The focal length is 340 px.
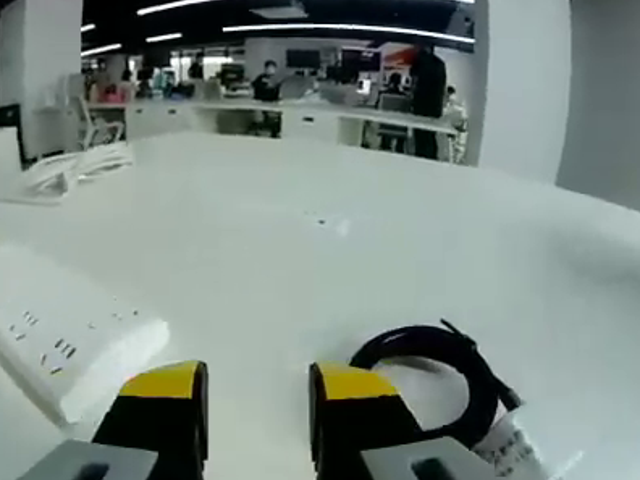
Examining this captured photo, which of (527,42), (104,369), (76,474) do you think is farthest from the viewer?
(527,42)

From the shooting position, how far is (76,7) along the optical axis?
267.1cm

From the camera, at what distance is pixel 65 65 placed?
111.55 inches

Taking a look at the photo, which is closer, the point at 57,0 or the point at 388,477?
the point at 388,477

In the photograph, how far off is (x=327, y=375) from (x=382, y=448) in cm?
3.9

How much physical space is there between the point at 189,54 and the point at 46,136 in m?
2.11

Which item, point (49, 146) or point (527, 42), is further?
point (49, 146)

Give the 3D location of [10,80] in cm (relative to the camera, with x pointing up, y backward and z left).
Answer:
(188.3, -241.9, 358.3)

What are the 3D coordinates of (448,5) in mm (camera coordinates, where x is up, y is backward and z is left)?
(2996, -3502, -1869)

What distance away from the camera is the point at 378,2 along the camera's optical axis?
3619 millimetres

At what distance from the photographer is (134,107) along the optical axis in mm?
2366

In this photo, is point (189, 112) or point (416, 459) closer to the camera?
point (416, 459)

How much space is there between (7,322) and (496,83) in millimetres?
2664

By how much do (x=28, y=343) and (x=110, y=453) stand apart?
0.14m

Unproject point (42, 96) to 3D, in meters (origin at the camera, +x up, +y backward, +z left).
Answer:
(1.647, -2.679, 3.126)

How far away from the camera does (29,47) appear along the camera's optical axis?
229.9cm

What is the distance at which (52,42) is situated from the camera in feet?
8.39

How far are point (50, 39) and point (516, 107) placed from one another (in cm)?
479.0

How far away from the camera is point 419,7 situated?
3.59 metres

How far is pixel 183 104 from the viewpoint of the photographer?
2.29 meters

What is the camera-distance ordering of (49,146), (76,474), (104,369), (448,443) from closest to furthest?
(76,474) → (448,443) → (104,369) → (49,146)

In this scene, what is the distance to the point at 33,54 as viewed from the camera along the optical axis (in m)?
2.37

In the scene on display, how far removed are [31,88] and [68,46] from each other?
75.6 centimetres
